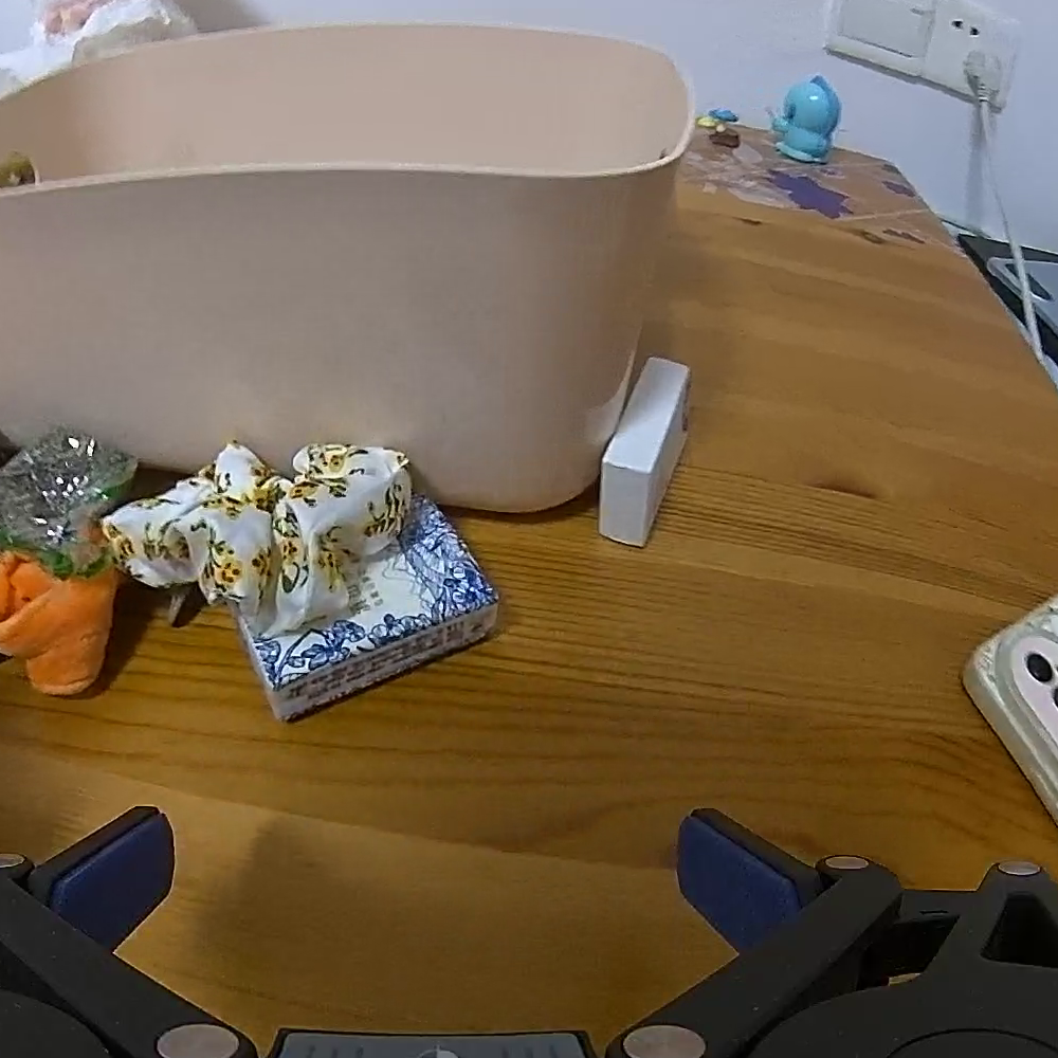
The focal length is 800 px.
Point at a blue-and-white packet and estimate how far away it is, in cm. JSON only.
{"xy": [378, 619], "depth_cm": 19.3}
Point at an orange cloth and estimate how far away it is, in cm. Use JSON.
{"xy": [51, 619], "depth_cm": 19.3}
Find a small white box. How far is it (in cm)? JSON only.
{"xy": [641, 461], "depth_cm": 21.4}
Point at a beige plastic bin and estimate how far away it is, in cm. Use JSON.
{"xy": [272, 312], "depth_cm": 19.0}
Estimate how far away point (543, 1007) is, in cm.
15.8
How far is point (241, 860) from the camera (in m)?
0.18
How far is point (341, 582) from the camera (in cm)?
18.8
